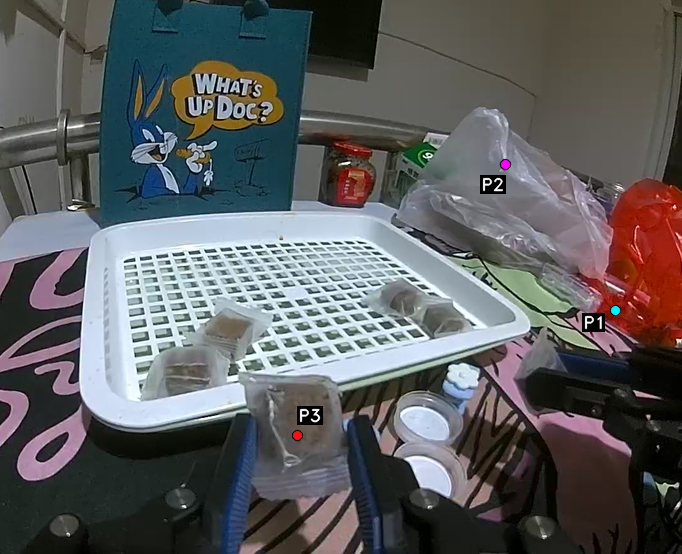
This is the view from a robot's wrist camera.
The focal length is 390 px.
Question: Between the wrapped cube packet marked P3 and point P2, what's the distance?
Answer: 45.7 cm

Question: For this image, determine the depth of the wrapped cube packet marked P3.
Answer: 11.0 cm

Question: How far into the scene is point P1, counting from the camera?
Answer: 40.8 cm

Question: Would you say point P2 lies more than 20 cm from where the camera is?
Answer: Yes

